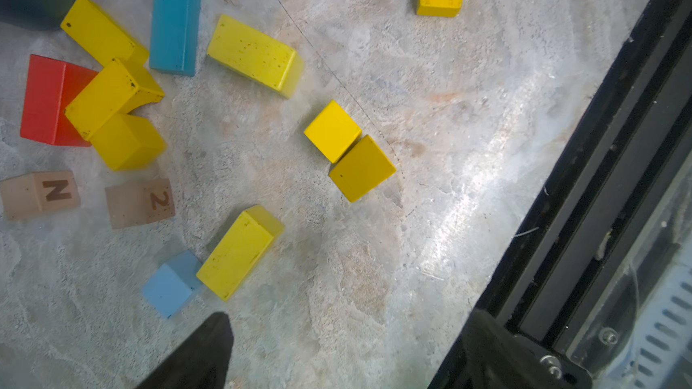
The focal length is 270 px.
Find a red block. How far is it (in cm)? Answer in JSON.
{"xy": [57, 80], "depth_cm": 19.8}
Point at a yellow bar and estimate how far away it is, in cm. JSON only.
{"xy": [124, 87], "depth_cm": 19.5}
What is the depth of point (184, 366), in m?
0.07
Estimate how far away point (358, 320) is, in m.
0.22
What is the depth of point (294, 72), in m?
0.20
